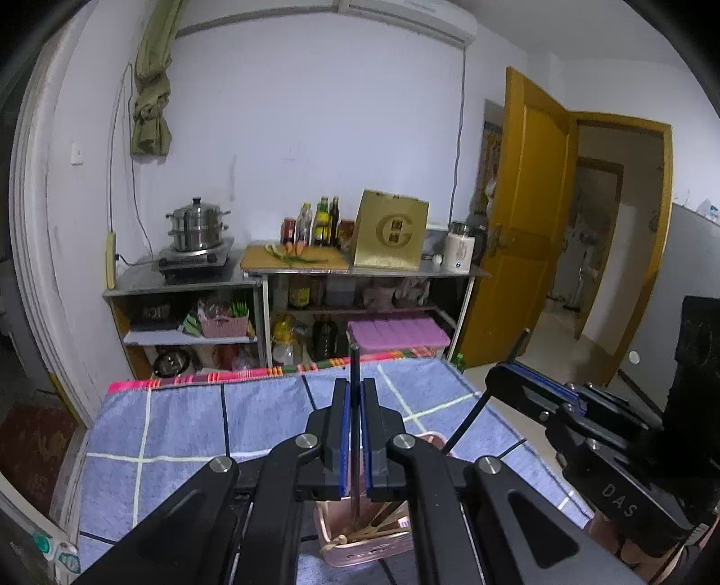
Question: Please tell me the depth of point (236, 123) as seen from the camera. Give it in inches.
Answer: 42.0 in

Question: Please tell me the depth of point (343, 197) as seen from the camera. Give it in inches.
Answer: 55.7 in

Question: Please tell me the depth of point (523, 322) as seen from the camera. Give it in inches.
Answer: 69.9 in

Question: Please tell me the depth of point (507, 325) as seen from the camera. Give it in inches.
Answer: 67.0 in

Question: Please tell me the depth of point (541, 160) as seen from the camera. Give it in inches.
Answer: 46.4 in

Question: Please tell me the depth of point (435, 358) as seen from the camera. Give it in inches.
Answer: 25.3 in

